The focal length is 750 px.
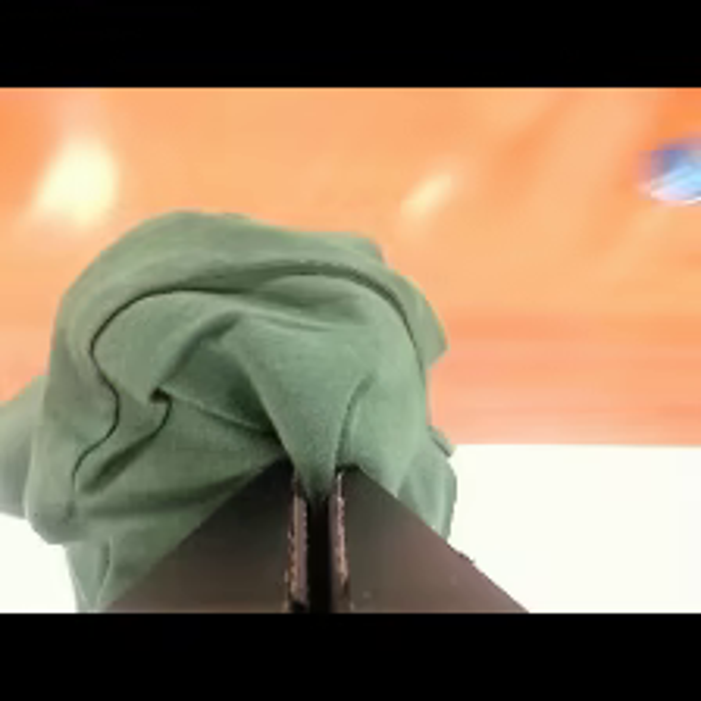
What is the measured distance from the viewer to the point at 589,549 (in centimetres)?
62.3

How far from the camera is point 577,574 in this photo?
60.9 centimetres

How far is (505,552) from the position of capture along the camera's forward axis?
613mm

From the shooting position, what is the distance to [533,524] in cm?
62.9
